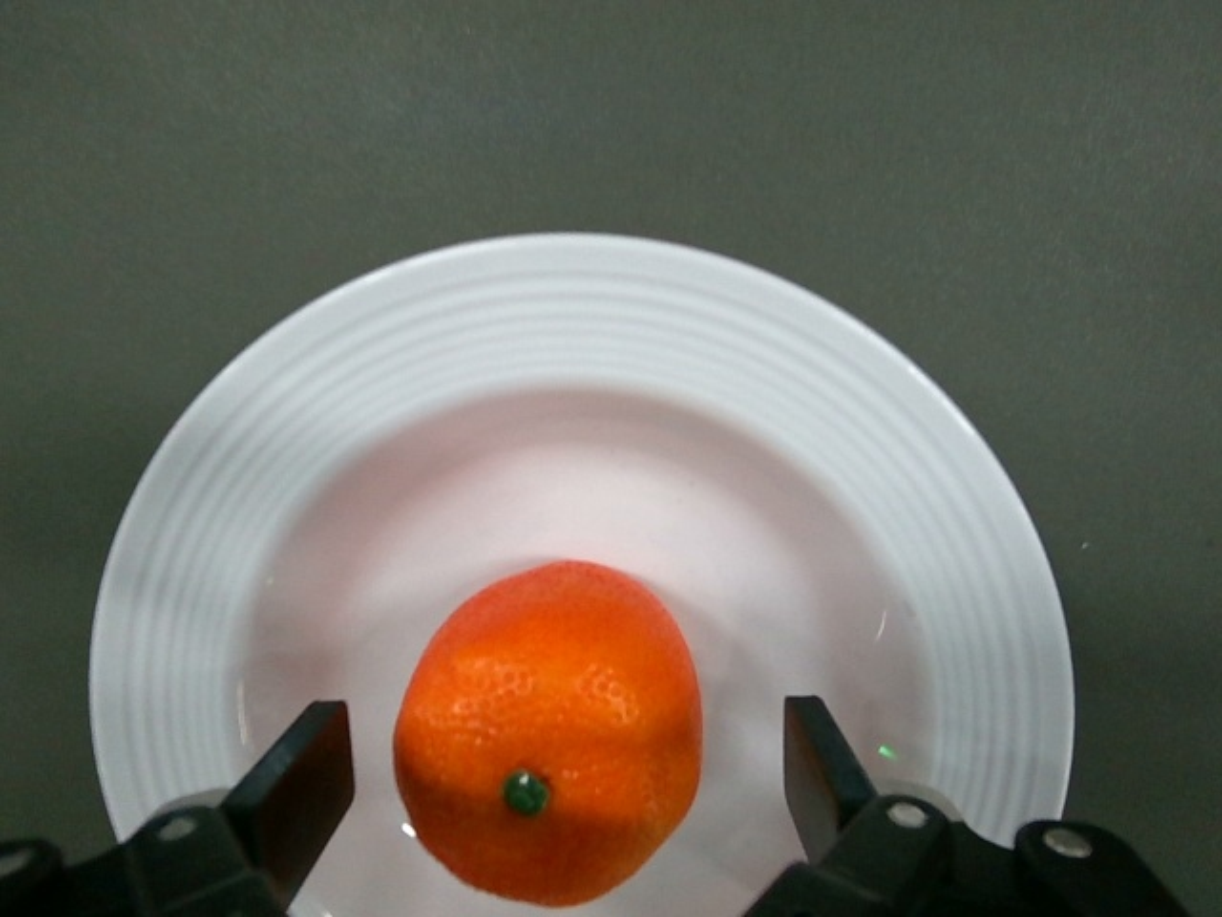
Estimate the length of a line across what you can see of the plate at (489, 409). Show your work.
Actual size ≈ 20.6 cm
Opposite edges: (103, 578), (1048, 572)
Size in the image = √((1048 − 103)² + (578 − 572)²) = 945 px
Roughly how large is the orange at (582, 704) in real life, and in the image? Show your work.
Actual size ≈ 6.7 cm
Opposite edges: (433, 853), (671, 616)
Size in the image = √((671 − 433)² + (853 − 616)²) = 336 px
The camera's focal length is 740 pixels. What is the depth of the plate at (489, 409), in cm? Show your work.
Depth = focal length × actual size ÷ size in the image = 740 × 20.6 ÷ 945 = 16.1 cm
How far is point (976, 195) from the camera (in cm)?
17.8
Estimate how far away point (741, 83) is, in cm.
17.7
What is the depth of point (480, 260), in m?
0.153
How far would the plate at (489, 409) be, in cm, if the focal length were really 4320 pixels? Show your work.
Depth = focal length × actual size ÷ size in the image = 4320 × 20.6 ÷ 945 = 94.2 cm
